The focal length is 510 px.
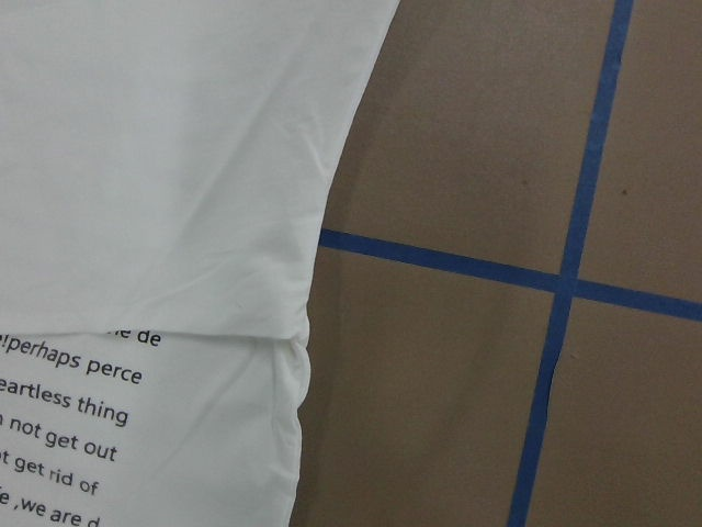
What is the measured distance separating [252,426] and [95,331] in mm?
104

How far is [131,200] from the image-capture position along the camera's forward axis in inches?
11.31

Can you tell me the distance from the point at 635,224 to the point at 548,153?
62 mm

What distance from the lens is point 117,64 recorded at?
0.949ft

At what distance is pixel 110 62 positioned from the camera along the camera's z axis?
29.0 cm

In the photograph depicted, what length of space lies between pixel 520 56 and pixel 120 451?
316 mm

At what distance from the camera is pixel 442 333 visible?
28.5cm

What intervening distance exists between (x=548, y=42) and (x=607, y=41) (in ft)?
0.105

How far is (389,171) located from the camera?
287 mm

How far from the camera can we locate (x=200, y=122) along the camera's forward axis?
286 millimetres

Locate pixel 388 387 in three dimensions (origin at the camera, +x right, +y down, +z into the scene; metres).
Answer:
(0.020, 0.070, 0.286)

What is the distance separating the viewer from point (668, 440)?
28.0cm

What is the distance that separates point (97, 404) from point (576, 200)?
0.959 ft

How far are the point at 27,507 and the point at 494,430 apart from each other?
0.878 feet

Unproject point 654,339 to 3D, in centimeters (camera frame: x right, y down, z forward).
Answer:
(16.7, 4.3, 28.1)

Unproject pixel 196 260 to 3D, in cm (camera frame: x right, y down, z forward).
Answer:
(-8.7, -0.1, 28.3)

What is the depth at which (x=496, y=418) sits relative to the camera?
0.283 meters

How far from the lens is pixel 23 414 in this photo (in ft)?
0.944
